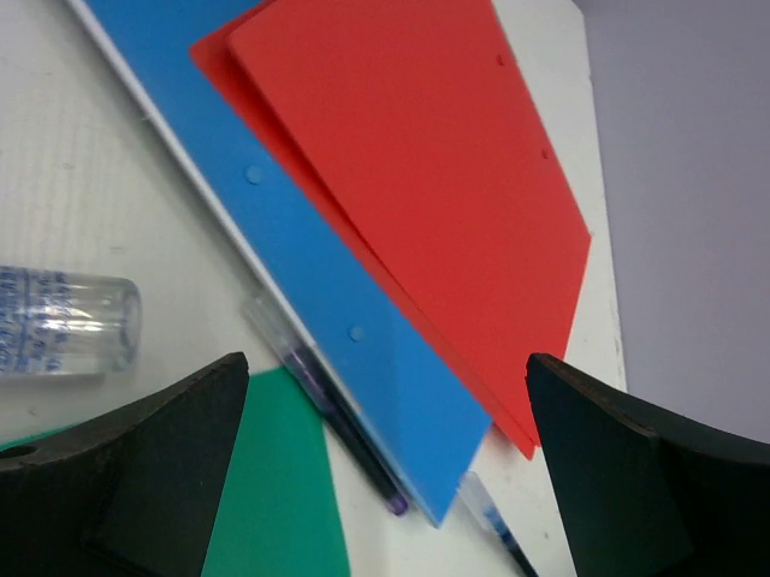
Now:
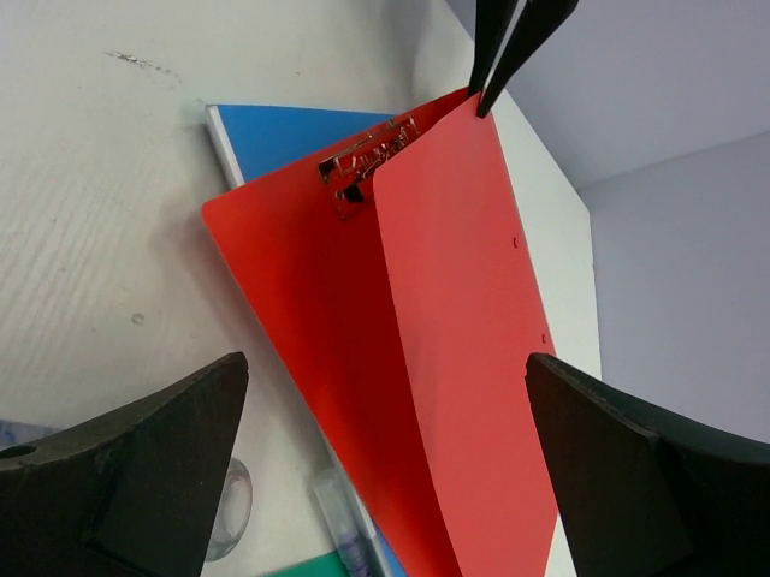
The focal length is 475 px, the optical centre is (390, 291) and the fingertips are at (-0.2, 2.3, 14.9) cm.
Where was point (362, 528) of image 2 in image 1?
[301, 337]
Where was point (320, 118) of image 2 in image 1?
out of view
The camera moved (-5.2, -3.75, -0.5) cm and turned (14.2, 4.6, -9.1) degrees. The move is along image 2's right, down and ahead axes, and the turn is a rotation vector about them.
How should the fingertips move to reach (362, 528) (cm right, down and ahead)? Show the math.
Same point in image 1: (301, 337)
Lens distortion: small
Without the rotation = (301, 337) rotated by (-14.2, -4.6, 9.1) degrees = (238, 444)
Parallax in x = 238 - 362 = -124 px
Pixels from centre = 238 - 390 = -152 px
Depth = (focal length * move right - pixels from centre * move ahead) / parallax = (475 * (-5.2) - (-152) * (-0.5)) / (-124) = (-2470 - 76) / (-124) = -2546 / (-124) = 20.5 cm
Right of the camera = (x - centre x) * depth / focal length = (362 - 390) * 20.5 / 475 = -1.2 cm
Down from the camera = (y - centre y) * depth / focal length = (528 - 291) * 20.5 / 475 = 10.2 cm
From the fingertips = (right, down, depth) - fingertips = (-1.2, 10.2, 20.5) - (-0.2, 2.3, 14.9) = (-1.0, 7.9, 5.6) cm
Between the fingers? no
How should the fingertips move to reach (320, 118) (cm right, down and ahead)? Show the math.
Same point in image 1: out of view, so can't triangulate
Depth by eye: about 23.6 cm
Right of the camera = (x - centre x) * depth / focal length = (320 - 390) * 23.6 / 475 = -3.5 cm
Down from the camera = (y - centre y) * depth / focal length = (118 - 291) * 23.6 / 475 = -8.6 cm
From the fingertips = (right, down, depth) - fingertips = (-3.5, -8.6, 23.6) - (-0.2, 2.3, 14.9) = (-3.3, -10.9, 8.7) cm
Between the fingers? no
